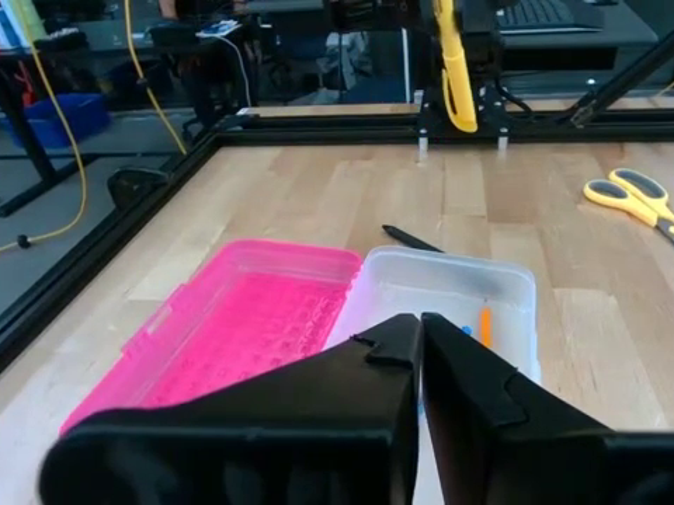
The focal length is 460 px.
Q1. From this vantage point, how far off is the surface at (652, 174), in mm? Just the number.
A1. 501

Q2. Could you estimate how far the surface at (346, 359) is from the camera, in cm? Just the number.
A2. 7.5

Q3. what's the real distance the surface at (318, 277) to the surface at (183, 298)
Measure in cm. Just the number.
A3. 11.4

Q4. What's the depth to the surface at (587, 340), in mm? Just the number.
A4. 322

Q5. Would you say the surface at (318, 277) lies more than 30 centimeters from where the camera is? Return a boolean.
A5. True

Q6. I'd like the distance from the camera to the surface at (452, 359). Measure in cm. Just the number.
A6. 7.8

